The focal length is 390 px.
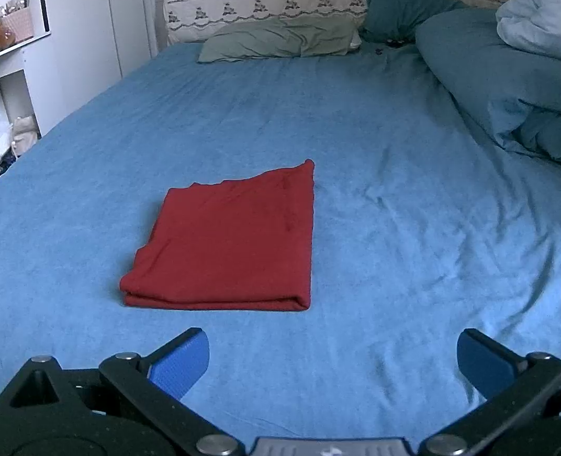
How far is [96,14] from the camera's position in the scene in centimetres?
145.2

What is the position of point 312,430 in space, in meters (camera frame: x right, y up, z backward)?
(0.027, -0.195, -0.343)

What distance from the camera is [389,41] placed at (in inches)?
64.41

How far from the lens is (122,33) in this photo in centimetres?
170.2

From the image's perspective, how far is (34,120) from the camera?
118.9 cm

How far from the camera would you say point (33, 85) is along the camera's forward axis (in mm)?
1123

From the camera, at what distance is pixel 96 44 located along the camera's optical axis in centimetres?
149.1

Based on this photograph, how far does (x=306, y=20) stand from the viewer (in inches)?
68.41

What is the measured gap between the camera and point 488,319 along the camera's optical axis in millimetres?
416

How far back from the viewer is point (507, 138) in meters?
0.72
